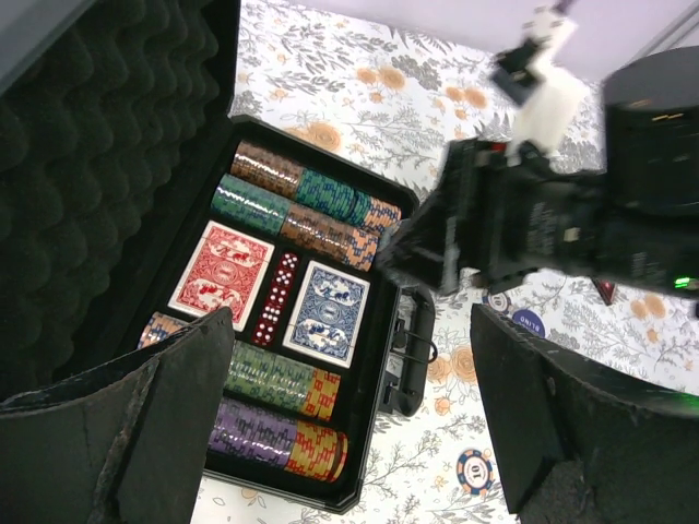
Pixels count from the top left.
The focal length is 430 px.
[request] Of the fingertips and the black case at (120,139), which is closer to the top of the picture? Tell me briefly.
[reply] The black case at (120,139) is nearer the top of the picture than the fingertips.
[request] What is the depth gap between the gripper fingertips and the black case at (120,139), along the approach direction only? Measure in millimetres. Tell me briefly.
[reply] Around 144 millimeters to go.
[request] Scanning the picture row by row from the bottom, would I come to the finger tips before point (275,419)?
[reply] Nope.
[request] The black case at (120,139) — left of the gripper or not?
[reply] yep
